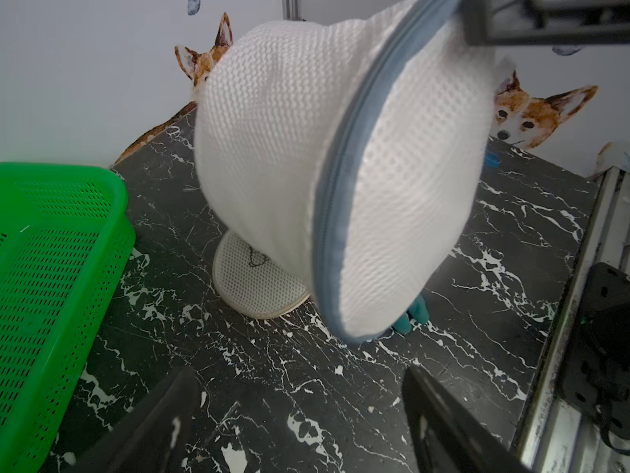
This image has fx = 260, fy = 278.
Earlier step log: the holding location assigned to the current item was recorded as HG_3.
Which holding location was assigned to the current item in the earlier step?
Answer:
The holding location assigned to the current item was HG_3.
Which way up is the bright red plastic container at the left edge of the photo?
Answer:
The container is green, not red, and upright.
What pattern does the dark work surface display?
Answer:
The dark surface displays a marble-like pattern of irregular white veins.
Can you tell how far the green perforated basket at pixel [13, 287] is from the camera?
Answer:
Looks like 36.3 centimeters.
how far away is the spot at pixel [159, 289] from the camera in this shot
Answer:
I'd say 37.3 centimeters.
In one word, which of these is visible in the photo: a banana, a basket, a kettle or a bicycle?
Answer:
Basket
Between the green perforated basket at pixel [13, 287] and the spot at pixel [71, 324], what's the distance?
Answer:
That's roughly 21.1 centimeters.
